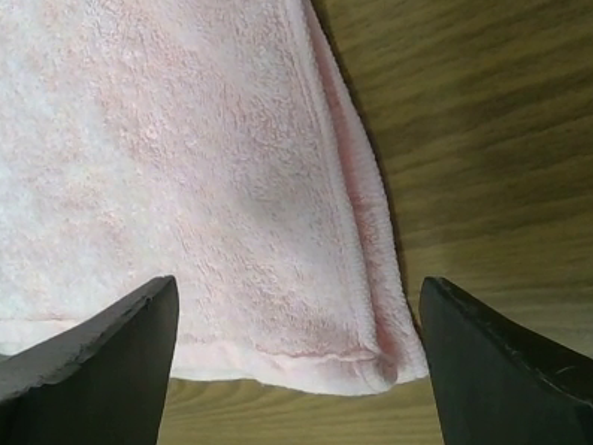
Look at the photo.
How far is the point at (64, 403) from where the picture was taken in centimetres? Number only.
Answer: 8.3
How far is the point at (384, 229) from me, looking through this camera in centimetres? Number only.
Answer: 17.1
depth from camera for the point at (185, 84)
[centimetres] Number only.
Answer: 18.8
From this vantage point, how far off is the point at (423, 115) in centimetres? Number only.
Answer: 15.5
